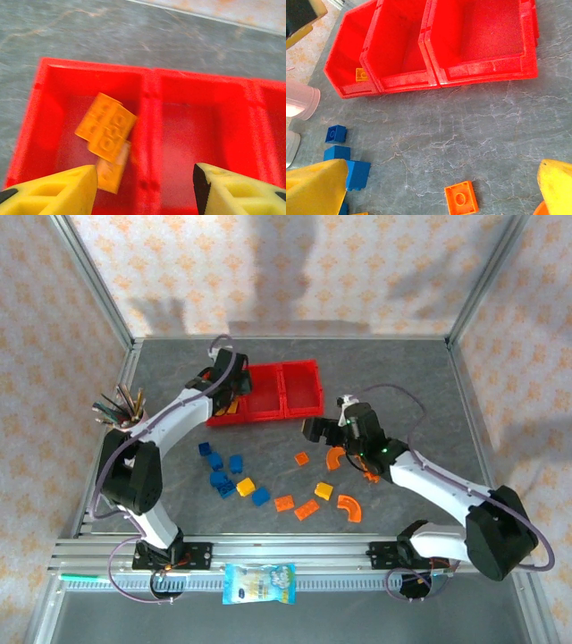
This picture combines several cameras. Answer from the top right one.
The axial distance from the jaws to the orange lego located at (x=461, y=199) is 7 cm.
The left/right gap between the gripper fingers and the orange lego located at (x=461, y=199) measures 2 cm right.
